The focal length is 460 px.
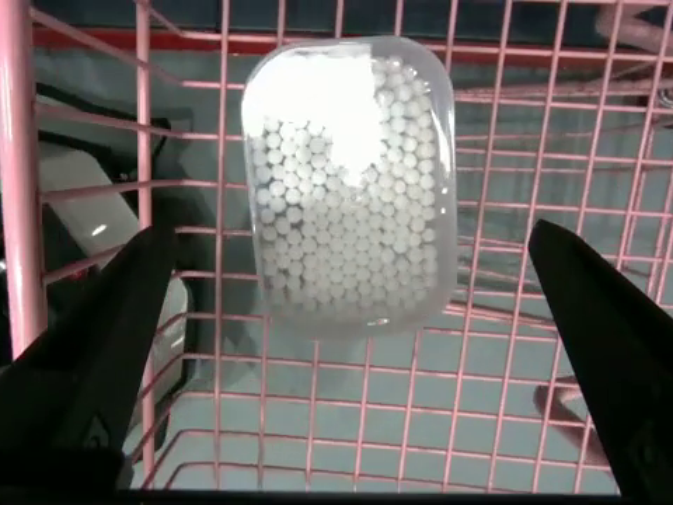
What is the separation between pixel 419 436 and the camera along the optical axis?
83.3 cm

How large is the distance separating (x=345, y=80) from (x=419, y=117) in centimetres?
2.3

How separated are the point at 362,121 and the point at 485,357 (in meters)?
0.757

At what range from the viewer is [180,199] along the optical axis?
0.747m

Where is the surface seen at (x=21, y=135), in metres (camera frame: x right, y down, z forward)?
(-0.073, -0.027, 0.103)

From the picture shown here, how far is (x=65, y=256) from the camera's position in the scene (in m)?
0.608

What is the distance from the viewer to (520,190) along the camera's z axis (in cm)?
79.9

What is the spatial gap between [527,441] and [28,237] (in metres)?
0.870

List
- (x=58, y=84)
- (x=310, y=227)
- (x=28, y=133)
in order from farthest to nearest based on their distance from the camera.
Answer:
(x=58, y=84), (x=310, y=227), (x=28, y=133)

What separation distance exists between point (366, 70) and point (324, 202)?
0.039m

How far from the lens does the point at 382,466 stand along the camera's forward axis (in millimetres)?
827

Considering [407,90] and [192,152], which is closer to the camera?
[407,90]

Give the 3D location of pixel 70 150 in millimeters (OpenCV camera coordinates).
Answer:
(-338, -129, 567)

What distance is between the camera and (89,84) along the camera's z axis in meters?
0.713

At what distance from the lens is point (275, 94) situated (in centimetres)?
13.2

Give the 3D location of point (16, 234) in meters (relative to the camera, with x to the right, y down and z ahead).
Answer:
(-0.077, -0.004, 0.107)

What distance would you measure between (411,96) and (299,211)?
0.045 metres

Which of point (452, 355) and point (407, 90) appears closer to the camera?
point (407, 90)

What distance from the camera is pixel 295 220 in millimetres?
138

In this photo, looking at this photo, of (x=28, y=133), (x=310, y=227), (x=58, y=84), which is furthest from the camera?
(x=58, y=84)

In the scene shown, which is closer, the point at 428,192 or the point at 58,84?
the point at 428,192

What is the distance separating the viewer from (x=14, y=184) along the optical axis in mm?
104
